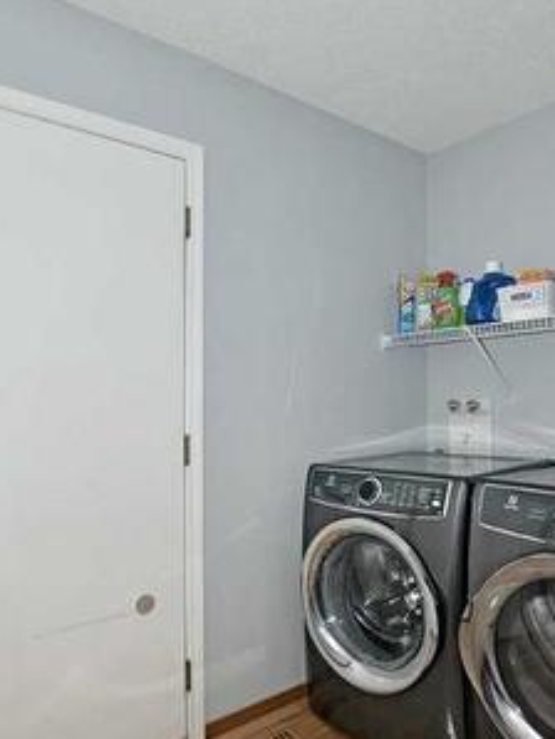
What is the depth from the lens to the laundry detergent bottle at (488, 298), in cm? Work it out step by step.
Edges: (499, 264), (470, 325)
Actual span parallel to the image plane: about 25.1 cm
Apparent span = sqrt((499 - 470)^2 + (325 - 264)^2) = 68 px
Focal length: about 610 px
Distance from the camera = focal length * actual span / apparent span = 610 * 25.1 / 68 = 225.2 cm
